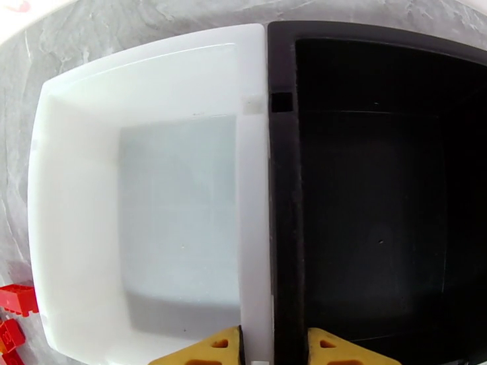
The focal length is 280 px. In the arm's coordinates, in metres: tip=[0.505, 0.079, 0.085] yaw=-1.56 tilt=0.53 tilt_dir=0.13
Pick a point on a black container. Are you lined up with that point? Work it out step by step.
Black container: pixel (399, 138)
Where the gripper would land: (277, 339)
Error right in the image ≈ 0.074 m
Error up in the image ≈ 0.091 m
Image right, in the arm's axes = (cos(yaw), sin(yaw)) = (cos(-1.56), sin(-1.56)) = (0.011, -1.000)
Image up, in the arm's axes = (-sin(yaw), cos(yaw)) = (1.000, 0.011)
Move = error right · image right + error up · image up = 0.074 · (0.011, -1.000) + 0.091 · (1.000, 0.011) = (0.092, -0.073) m
Target = tip + move = (0.505, 0.079) + (0.092, -0.073) = (0.597, 0.006) m
Length of the move = √(0.092² + (-0.073)²) = 0.117 m
Lined up (within 0.02 m)? 0.117 ≥ 0.02, so no
